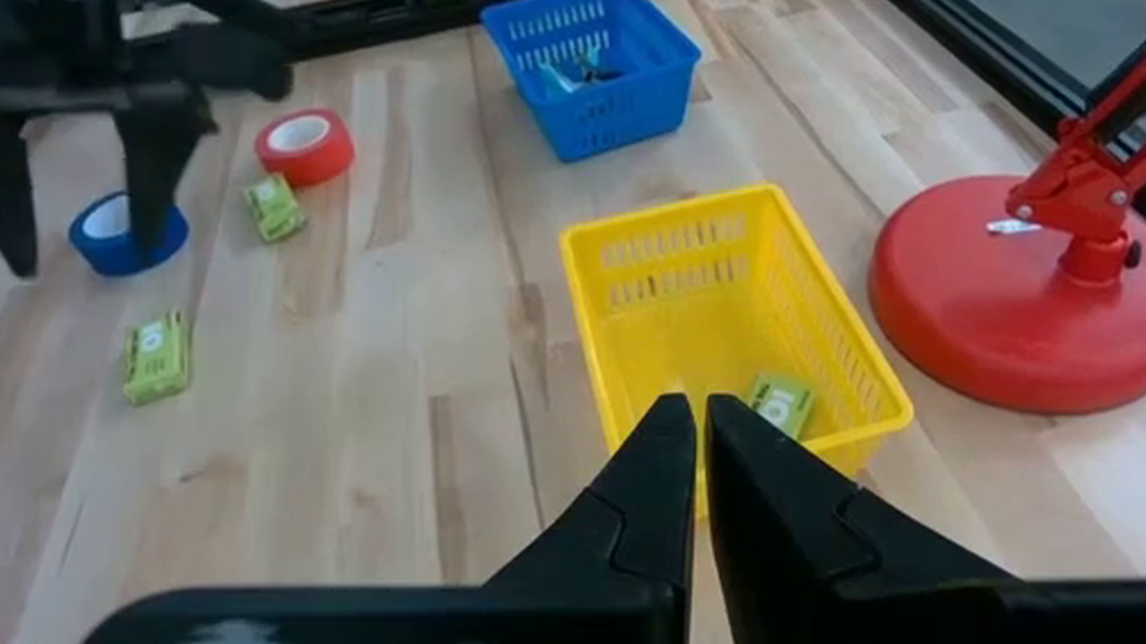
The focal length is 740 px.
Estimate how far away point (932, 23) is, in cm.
56.0
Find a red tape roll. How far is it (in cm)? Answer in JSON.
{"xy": [304, 142], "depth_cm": 50.4}
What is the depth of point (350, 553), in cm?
30.9
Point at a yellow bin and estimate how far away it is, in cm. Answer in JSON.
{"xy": [708, 300], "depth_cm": 38.9}
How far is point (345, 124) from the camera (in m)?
0.548
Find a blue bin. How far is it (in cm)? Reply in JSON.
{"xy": [587, 17], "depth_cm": 55.3}
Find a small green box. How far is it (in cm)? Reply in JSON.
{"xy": [156, 357], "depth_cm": 39.0}
